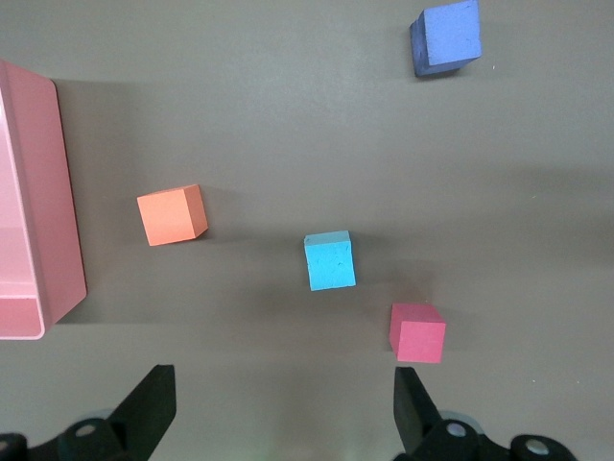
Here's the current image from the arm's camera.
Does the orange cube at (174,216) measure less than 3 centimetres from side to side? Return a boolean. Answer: False
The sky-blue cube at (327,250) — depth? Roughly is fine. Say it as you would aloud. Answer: Forty-six centimetres.
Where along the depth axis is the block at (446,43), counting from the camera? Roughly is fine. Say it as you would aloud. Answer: Forty-one centimetres.
